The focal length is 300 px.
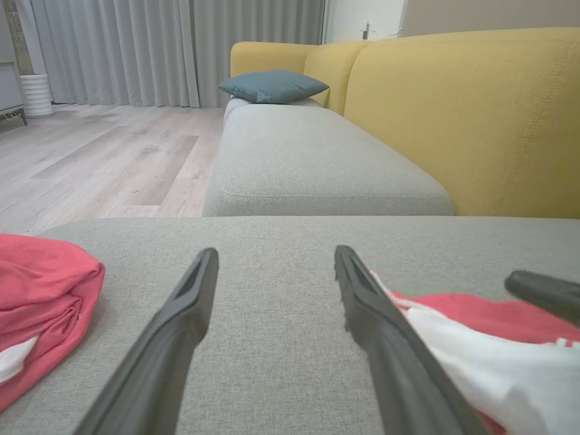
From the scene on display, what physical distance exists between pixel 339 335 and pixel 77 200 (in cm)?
138.2

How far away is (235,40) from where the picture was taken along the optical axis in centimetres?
327.3

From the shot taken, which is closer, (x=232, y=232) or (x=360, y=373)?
(x=360, y=373)

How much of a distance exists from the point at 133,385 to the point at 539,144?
2.436ft

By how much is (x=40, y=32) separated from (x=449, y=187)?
415.9 cm

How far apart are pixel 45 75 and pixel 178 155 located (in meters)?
1.873

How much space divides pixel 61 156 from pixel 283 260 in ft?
6.511

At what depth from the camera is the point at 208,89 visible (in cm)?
343.9

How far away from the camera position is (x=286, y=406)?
7.58 inches

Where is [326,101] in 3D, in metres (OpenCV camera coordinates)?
(0.219, -0.706, 1.833)

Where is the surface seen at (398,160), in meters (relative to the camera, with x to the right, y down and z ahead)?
(0.294, -0.155, 0.825)

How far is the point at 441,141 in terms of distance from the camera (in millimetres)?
789

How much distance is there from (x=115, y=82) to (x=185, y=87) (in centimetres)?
77.6

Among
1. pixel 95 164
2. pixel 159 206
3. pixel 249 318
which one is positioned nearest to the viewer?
pixel 249 318

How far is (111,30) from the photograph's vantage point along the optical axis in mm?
3026

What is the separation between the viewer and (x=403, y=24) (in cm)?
163.2

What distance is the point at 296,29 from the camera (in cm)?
331.8

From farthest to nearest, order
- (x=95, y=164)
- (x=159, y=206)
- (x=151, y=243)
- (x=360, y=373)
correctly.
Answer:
(x=95, y=164), (x=159, y=206), (x=151, y=243), (x=360, y=373)

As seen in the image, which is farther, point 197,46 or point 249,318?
point 197,46

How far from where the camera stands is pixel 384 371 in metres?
0.069

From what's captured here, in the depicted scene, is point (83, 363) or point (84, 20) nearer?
point (83, 363)

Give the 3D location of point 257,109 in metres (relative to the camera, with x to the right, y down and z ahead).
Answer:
(-0.150, -0.497, 1.367)

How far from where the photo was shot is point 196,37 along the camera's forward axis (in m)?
3.198
